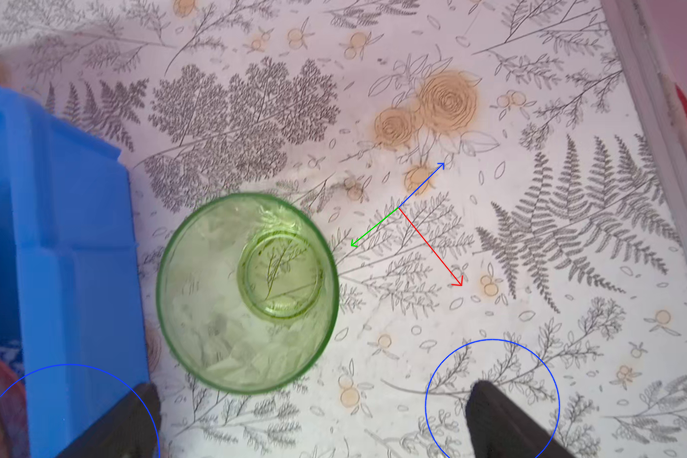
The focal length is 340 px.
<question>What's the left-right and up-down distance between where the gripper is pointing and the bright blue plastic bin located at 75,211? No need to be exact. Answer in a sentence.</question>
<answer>I'd say 0.13m left and 0.00m up.</answer>
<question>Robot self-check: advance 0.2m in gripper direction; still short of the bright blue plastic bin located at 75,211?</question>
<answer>no</answer>
